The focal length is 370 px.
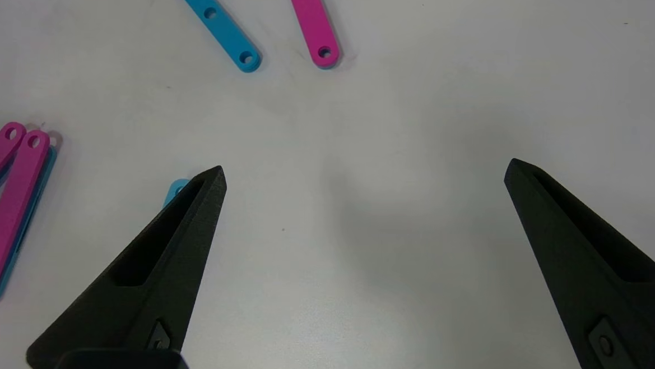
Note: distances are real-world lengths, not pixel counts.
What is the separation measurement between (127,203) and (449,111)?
232 mm

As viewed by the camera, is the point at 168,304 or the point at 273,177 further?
the point at 273,177

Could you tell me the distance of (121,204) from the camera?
0.262 metres

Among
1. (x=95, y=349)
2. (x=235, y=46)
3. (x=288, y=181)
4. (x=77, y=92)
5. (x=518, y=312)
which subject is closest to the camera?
(x=95, y=349)

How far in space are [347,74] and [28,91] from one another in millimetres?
256

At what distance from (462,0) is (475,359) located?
9.36 inches

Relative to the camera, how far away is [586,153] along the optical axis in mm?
222

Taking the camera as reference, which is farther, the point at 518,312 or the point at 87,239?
the point at 87,239

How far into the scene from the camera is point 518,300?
210 millimetres

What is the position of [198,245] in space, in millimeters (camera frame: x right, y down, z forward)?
(-35, 17, 100)

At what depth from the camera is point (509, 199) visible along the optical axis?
223mm

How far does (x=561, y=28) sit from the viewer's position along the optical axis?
242 millimetres

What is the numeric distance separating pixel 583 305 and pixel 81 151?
31.7cm

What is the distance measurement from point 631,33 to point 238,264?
300mm

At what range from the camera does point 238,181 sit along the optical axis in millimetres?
253

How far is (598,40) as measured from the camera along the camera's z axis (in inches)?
9.31

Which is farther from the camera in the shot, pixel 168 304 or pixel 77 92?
pixel 77 92

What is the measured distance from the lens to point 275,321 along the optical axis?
228mm

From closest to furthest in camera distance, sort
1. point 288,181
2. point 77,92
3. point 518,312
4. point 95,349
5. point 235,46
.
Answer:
point 95,349, point 518,312, point 288,181, point 235,46, point 77,92

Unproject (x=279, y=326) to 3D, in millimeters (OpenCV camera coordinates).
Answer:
(-30, 88, 227)

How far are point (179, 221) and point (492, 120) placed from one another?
0.686 feet

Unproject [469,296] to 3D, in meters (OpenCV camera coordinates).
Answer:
(0.085, 0.067, 0.214)

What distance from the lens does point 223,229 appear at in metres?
0.247
